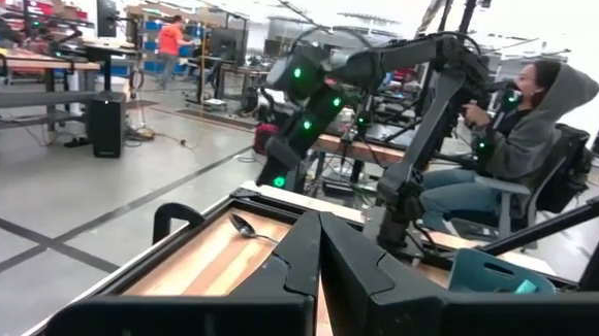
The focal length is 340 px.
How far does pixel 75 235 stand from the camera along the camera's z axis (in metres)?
1.979

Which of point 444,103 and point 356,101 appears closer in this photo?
point 356,101

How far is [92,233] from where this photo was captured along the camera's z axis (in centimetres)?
203.3

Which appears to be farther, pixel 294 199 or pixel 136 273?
pixel 294 199

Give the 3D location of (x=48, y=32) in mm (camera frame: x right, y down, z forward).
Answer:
(-2585, -1396, 3324)

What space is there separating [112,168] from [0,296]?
1727 mm

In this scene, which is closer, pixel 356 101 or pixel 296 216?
pixel 356 101

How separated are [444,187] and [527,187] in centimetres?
39.7

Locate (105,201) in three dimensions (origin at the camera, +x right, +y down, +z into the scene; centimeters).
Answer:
(-145.5, 25.2, 245.0)

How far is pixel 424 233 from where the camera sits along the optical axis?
0.749 metres

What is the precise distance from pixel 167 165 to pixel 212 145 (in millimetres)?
889

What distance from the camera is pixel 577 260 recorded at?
8.890 feet

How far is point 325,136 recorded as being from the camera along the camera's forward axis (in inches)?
71.61

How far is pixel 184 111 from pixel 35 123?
7.804ft

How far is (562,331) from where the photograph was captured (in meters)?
0.037

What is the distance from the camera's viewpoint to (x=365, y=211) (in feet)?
2.795

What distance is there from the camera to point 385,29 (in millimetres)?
4721

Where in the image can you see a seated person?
(530, 115)
